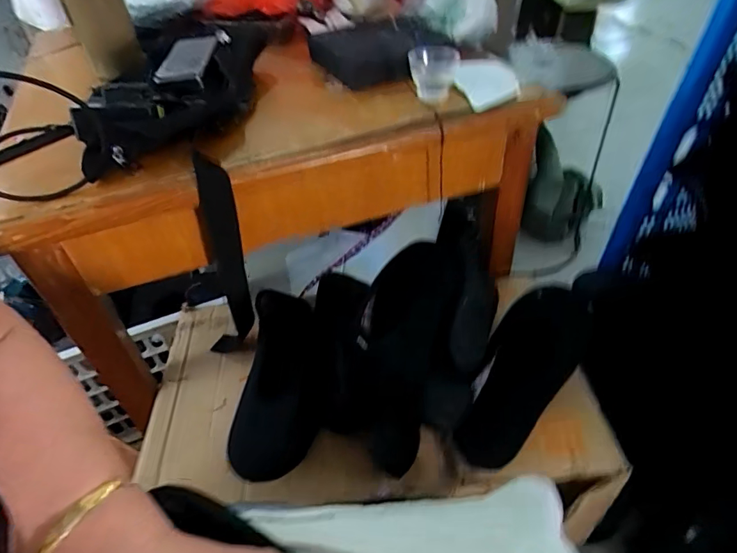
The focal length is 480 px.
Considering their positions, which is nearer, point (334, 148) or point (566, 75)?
point (334, 148)

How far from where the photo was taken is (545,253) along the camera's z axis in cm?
117.4

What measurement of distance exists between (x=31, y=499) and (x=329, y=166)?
362 mm

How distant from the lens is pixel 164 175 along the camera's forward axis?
462 millimetres

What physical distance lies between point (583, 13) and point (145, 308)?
5.945ft

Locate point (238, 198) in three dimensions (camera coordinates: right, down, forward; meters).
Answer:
(-0.135, -0.081, 0.497)

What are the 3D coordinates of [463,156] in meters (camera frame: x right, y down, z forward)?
(0.113, -0.142, 0.567)

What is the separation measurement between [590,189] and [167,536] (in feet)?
3.723

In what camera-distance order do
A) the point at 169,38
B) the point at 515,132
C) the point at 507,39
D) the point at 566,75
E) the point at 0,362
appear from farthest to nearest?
the point at 507,39, the point at 566,75, the point at 169,38, the point at 515,132, the point at 0,362

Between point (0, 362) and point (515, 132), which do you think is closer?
point (0, 362)

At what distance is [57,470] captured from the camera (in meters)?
0.270

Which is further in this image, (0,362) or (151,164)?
(151,164)

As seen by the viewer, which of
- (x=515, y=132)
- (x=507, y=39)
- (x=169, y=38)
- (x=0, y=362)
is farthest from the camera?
(x=507, y=39)

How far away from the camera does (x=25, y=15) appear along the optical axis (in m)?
0.856

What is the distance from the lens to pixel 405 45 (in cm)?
61.6

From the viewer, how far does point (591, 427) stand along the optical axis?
0.544 meters

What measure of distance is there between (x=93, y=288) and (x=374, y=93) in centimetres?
38.4

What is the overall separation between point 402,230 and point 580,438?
598 mm

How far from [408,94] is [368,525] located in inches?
17.81

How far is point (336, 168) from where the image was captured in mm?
497

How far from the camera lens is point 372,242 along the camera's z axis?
1.058 metres

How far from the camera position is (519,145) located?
568mm

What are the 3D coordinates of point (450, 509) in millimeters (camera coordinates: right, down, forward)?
(63, 178, 364)
